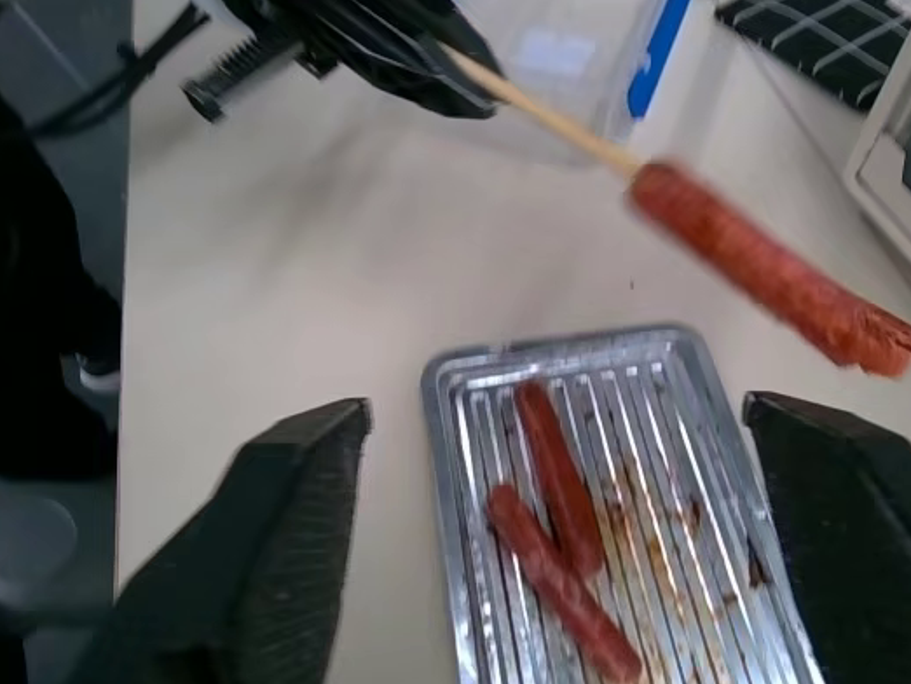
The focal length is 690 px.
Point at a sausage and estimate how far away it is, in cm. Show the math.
Position in the image: (561, 590)
Edges: (490, 495), (631, 683)
Apparent span = √((631 - 490)² + (683 - 495)²) = 235 px
True span ≈ 9.0 cm
Depth = focal length × true span / apparent span = 690 × 9.0 / 235 = 26.4 cm
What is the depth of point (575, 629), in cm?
26.1
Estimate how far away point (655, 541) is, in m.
0.293
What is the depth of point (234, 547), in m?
0.062
